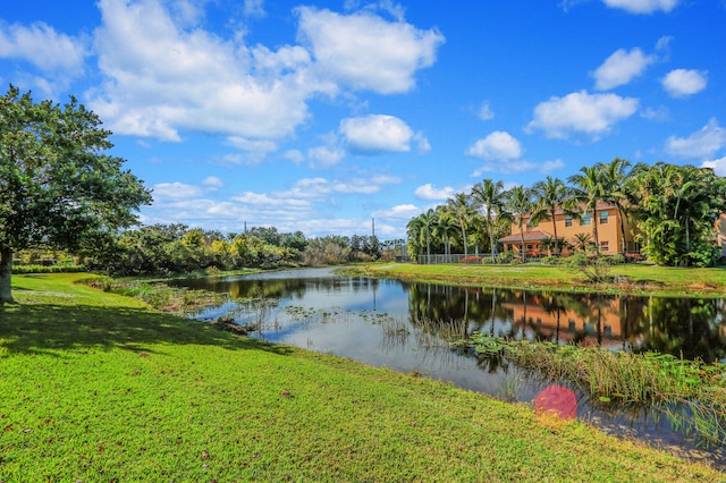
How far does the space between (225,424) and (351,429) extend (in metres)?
2.22

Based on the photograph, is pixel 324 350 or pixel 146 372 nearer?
pixel 146 372

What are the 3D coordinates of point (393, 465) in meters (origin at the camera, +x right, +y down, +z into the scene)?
(0.47, 3.51, 5.54)

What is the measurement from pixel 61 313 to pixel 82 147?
6977 millimetres

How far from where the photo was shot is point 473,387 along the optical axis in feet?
35.0

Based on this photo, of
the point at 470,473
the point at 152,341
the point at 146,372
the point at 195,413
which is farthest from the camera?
the point at 152,341

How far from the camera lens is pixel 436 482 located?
5.19 m

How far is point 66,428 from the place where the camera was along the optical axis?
5.59 m

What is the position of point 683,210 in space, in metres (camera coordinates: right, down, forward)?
(34.25, -3.33, 37.81)

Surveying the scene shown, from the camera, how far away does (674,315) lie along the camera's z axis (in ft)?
67.5

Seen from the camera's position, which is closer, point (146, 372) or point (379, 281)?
point (146, 372)

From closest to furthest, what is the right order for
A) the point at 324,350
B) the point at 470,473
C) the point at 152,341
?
the point at 470,473, the point at 152,341, the point at 324,350

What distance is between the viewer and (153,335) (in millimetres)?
12062

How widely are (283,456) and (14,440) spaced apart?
12.7ft

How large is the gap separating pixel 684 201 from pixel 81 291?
5582cm

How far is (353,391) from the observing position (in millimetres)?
8398

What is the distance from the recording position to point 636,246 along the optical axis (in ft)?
174

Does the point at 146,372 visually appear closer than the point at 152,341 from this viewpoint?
Yes

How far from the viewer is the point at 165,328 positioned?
13727 millimetres

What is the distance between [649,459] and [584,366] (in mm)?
5286

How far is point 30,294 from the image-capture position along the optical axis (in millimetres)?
18922

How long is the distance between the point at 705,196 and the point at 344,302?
39385 mm

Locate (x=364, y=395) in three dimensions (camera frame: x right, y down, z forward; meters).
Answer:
(0.04, 3.57, 8.23)
